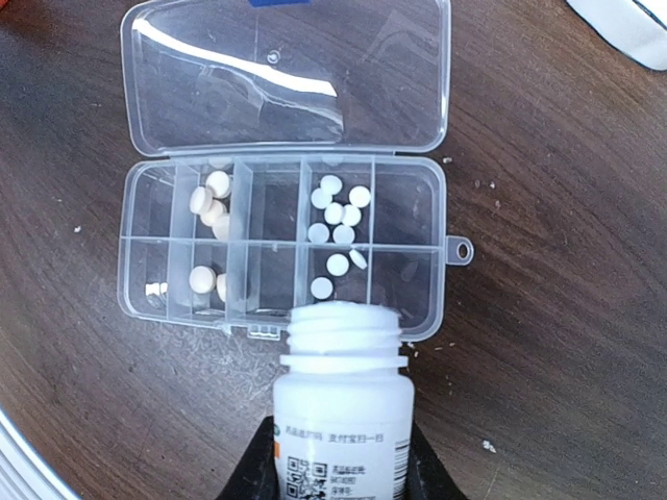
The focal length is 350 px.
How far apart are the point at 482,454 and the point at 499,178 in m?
0.119

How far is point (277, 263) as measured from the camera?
0.132 metres

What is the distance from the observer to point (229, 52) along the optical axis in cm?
14.7

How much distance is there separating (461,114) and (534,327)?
0.313 ft

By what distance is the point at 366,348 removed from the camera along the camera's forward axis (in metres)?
0.069

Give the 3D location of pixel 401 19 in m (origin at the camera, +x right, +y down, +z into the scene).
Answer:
(0.030, -0.109, 0.143)

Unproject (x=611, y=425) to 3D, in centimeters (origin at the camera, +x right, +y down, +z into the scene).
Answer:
(13.4, 8.8, 12.2)

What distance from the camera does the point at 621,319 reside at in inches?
4.96

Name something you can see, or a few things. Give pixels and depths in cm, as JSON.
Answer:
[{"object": "bench", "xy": [542, 313], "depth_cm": 13.0}, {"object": "tipped white bottle", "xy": [342, 391], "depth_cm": 6.4}]

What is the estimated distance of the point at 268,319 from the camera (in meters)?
0.128

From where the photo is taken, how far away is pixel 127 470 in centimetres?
13.9

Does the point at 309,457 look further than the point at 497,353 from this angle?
No

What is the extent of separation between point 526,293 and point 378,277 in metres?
0.063

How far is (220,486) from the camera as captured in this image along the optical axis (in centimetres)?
13.5

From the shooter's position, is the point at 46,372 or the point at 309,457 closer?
the point at 309,457

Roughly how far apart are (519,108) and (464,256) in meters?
0.074

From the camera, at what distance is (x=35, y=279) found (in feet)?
0.491

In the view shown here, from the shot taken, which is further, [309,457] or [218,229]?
[218,229]
